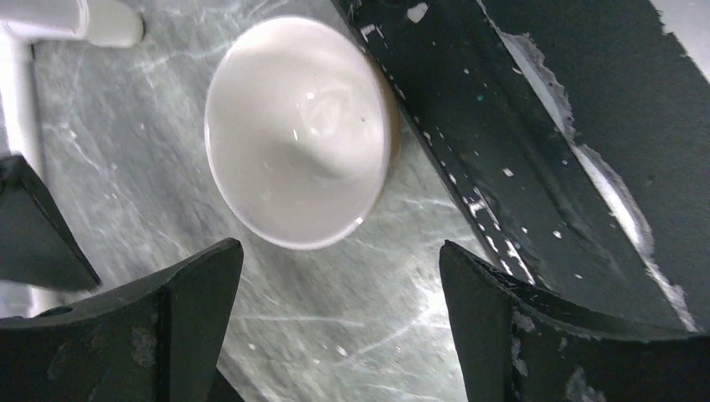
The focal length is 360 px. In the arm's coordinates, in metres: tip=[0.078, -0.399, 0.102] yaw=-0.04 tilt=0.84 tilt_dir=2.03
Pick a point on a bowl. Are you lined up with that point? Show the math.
Bowl: at (301, 116)
Where the gripper would land, going straight down: (411, 210)
Offset right in the image ≈ -0.067 m
Offset up in the image ≈ 0.056 m
Image right, in the arm's axes = (cos(yaw), sin(yaw)) = (cos(-0.04), sin(-0.04)) = (0.999, -0.040)
Image up, in the arm's axes = (-sin(yaw), cos(yaw)) = (0.040, 0.999)
Move = offset right × image right + offset up × image up = -0.067 × (0.999, -0.040) + 0.056 × (0.040, 0.999) = (-0.065, 0.059) m
Target = tip + move = (0.078, -0.399) + (-0.065, 0.059) = (0.013, -0.340) m
Length of the move = √((-0.065)² + 0.059²) = 0.088 m
Lined up (within 0.02 m)? 0.088 ≥ 0.02, so no
